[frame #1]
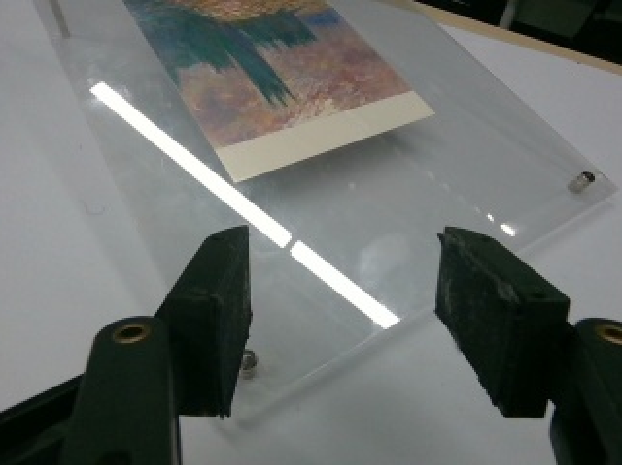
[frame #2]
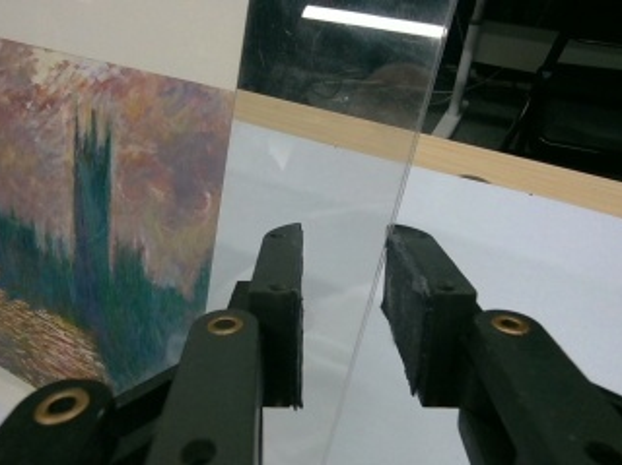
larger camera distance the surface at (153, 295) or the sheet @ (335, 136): The surface at (153, 295).
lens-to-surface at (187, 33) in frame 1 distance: 25.4 centimeters.
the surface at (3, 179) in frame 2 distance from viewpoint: 15.1 centimeters.
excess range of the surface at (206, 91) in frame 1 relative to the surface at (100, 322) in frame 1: 5.8 centimeters.
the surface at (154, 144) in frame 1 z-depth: 25.0 centimeters.
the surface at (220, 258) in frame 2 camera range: 11.8 centimeters.
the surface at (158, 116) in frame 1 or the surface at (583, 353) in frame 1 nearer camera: The surface at (583, 353) in frame 1.
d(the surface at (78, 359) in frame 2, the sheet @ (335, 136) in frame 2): 13.8 centimeters.
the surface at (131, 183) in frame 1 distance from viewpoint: 22.7 centimeters.
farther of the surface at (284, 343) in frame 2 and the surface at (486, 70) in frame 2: The surface at (486, 70) in frame 2.
